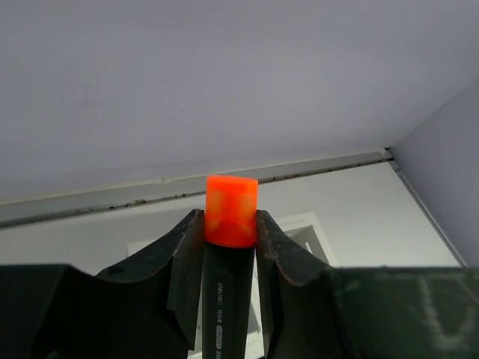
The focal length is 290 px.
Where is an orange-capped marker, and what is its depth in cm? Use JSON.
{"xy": [232, 196], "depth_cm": 13.3}
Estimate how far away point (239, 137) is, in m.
0.412
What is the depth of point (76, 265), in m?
0.314
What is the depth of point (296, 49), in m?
0.308
